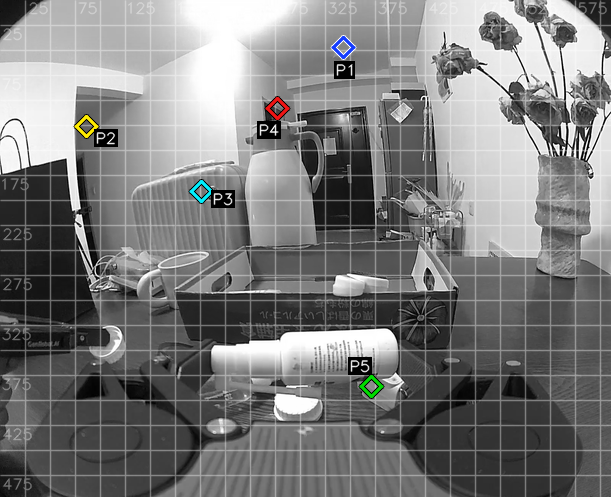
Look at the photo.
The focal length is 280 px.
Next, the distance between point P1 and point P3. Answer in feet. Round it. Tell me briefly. About 12 ft, straight-line.
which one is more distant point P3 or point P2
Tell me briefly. Point P2, it's more distant.
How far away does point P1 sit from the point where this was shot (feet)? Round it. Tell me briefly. Depth: 9 ft.
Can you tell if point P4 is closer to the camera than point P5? No
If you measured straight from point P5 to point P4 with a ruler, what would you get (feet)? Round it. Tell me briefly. About 14 ft, straight-line.
